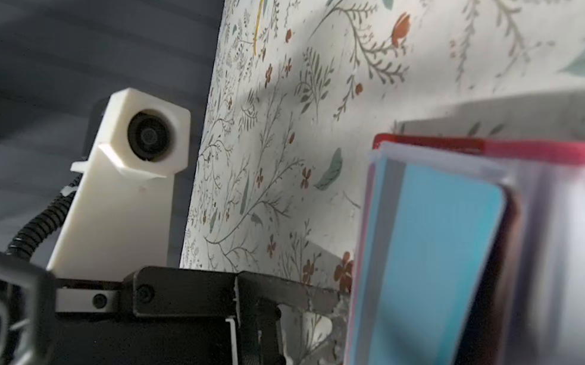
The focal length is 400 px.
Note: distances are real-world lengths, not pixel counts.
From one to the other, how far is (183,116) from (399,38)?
0.102 meters

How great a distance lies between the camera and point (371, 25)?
0.183m

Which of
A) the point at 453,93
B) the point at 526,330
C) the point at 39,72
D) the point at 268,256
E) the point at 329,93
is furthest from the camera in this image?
the point at 39,72

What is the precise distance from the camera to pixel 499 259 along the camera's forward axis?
0.084 m

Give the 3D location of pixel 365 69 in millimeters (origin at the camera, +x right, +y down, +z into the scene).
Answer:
(32, -47, 182)

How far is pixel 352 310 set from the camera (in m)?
0.134

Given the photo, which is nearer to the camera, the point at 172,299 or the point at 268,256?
the point at 172,299

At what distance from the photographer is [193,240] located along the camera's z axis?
1.691ft

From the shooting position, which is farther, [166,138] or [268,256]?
[268,256]

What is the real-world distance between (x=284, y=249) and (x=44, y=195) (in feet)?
1.576

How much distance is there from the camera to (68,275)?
0.161m

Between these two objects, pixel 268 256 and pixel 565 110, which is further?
pixel 268 256

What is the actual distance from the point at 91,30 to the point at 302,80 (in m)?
0.454

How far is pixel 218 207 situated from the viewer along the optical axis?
418 mm

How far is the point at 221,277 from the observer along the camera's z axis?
7.49 inches

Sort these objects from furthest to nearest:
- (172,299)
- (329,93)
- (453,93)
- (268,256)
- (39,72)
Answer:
(39,72)
(268,256)
(329,93)
(172,299)
(453,93)

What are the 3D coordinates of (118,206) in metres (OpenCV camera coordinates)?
(-0.075, 0.010, 0.174)

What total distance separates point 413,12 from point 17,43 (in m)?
0.577

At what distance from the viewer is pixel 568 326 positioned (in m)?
0.070

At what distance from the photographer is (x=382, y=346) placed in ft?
0.351

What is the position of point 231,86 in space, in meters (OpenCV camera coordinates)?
(-0.067, -0.098, 0.450)

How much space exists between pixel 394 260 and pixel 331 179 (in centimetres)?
8.4

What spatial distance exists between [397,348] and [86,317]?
0.122m
